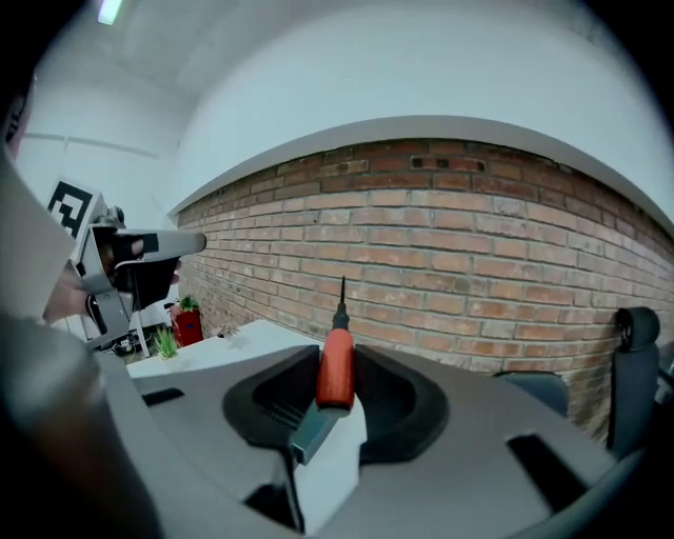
closest between the spot at pixel (294, 221) and the spot at pixel (347, 223):
the spot at pixel (347, 223)
more distant: the spot at pixel (423, 137) or the spot at pixel (265, 226):
the spot at pixel (265, 226)
deeper object, the spot at pixel (272, 246) vs the spot at pixel (322, 151):
the spot at pixel (272, 246)
the spot at pixel (265, 226) ↔ the spot at pixel (263, 168) distance:
255 millimeters
depth of the spot at pixel (263, 168):
586 millimeters
